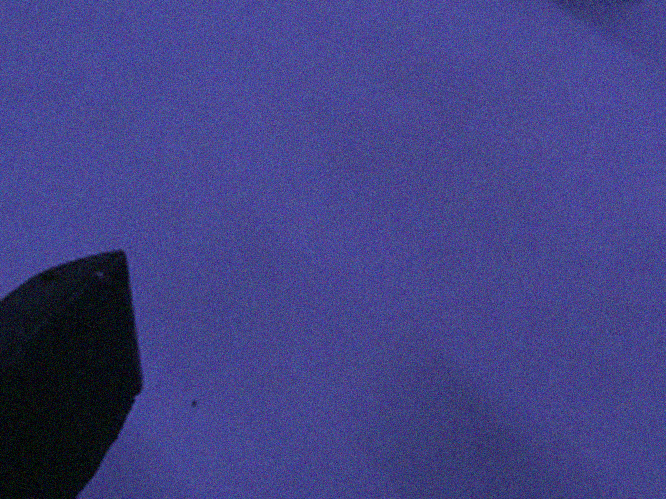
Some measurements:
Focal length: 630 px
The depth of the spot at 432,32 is 19.7 cm.
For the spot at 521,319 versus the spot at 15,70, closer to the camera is the spot at 521,319.
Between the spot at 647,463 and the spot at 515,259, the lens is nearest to the spot at 647,463.
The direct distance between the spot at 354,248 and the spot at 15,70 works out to 11.8 cm.
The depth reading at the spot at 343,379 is 15.0 cm.
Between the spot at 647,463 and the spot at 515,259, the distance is 5.8 cm.
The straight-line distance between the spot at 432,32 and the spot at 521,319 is 9.8 cm.
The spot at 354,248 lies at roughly 16.5 cm from the camera.
